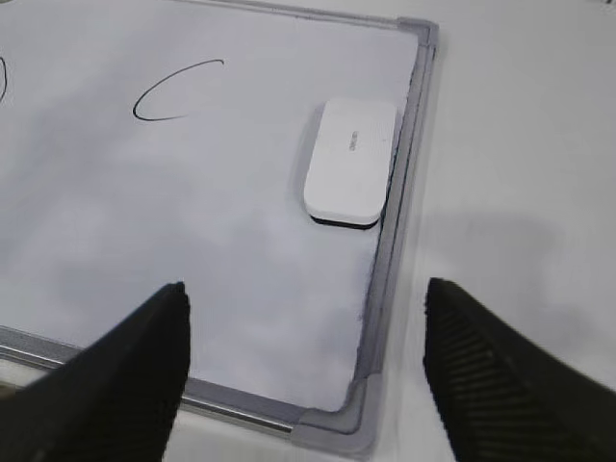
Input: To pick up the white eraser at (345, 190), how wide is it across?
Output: 62 millimetres
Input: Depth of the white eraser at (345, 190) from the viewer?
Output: 366 millimetres
